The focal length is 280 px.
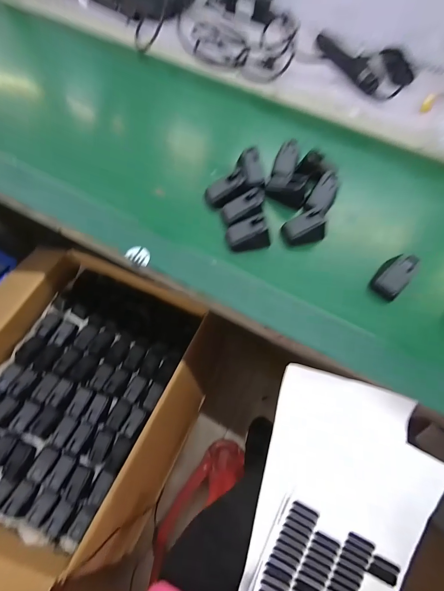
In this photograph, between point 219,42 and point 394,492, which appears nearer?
point 394,492

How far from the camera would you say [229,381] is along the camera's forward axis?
0.827 meters

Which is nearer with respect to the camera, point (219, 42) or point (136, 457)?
point (136, 457)

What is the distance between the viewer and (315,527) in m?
0.343

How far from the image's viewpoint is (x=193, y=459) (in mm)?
952

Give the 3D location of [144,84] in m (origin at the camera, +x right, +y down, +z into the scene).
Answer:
(-0.313, -0.859, 1.136)

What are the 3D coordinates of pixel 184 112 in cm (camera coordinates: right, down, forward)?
(-17.1, -83.6, 127.3)

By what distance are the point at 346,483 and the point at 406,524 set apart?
0.085 meters

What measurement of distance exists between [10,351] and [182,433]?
0.471 metres

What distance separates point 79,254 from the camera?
2.305 ft

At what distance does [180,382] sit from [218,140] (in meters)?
1.176

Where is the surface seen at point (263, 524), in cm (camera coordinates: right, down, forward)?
(5.1, 28.4, 34.6)

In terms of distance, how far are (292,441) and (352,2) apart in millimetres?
870

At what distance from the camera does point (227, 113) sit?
122.3 centimetres

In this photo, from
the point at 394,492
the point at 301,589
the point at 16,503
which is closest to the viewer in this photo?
the point at 301,589

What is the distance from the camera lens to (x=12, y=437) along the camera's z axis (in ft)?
1.996

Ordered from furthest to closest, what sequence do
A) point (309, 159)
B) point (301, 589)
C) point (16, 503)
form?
point (16, 503) → point (309, 159) → point (301, 589)

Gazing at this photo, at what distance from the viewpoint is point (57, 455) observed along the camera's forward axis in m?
0.597

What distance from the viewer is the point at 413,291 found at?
1.433 m

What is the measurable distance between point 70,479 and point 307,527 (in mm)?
500

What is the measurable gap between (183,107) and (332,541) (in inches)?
59.07

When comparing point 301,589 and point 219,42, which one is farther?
point 219,42

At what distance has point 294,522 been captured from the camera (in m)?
0.344
